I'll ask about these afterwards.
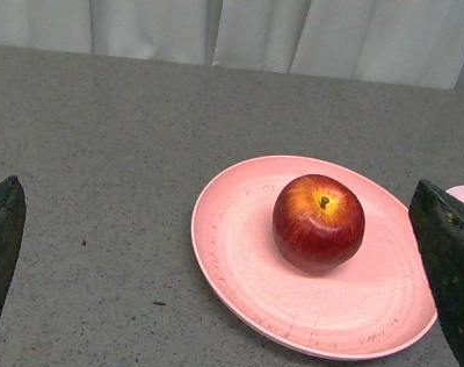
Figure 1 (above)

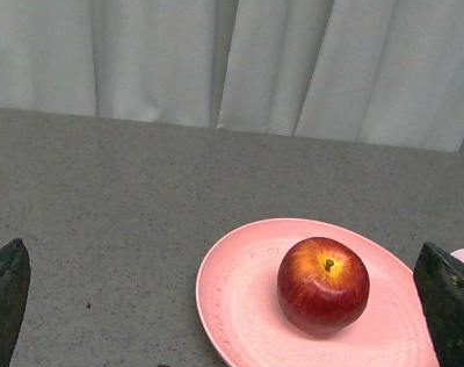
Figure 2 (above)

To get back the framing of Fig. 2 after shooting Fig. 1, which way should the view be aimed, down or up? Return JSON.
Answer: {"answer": "up"}
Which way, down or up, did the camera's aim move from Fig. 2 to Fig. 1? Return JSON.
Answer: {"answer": "down"}
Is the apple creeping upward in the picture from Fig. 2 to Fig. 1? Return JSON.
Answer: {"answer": "yes"}
